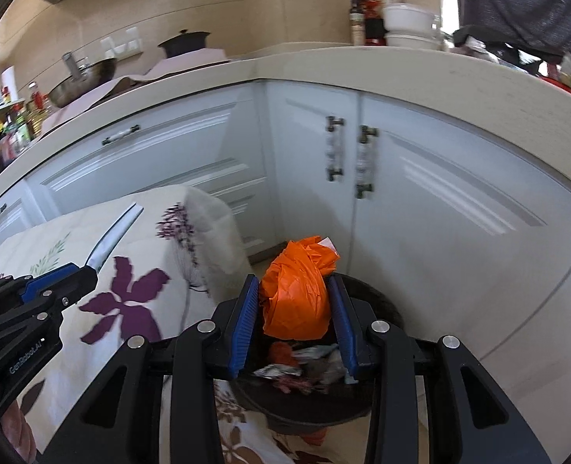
> closest to cam between the surface at (341, 158) and the surface at (478, 333)? Answer in a sentence.
Of the surface at (341, 158) and the surface at (478, 333), the shallower in depth is the surface at (478, 333).
> closest to cam between the surface at (407, 171) and the surface at (155, 184)? Answer in a sentence.
Of the surface at (407, 171) and the surface at (155, 184), the shallower in depth is the surface at (407, 171).
> closest to cam between the surface at (349, 72) and the surface at (332, 186)? Answer in a sentence.
Of the surface at (349, 72) and the surface at (332, 186), the shallower in depth is the surface at (349, 72).
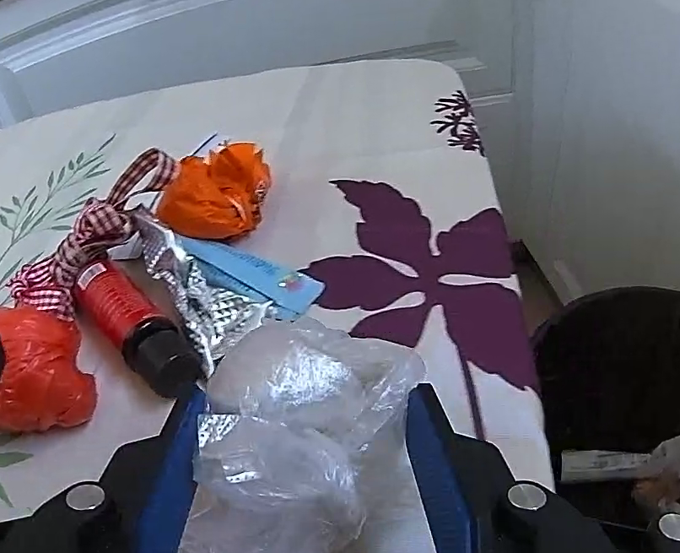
> closest to cam between the surface at (421, 20) and the surface at (106, 431)? Answer in a sentence.
Of the surface at (421, 20) and the surface at (106, 431), the shallower in depth is the surface at (106, 431).
> closest to cam between the surface at (39, 346) and the surface at (24, 51)? Answer in a sentence.
Of the surface at (39, 346) and the surface at (24, 51), the shallower in depth is the surface at (39, 346).
> closest to cam between the surface at (68, 102) and the surface at (477, 93)? Answer in a sentence.
Of the surface at (68, 102) and the surface at (477, 93), the shallower in depth is the surface at (68, 102).
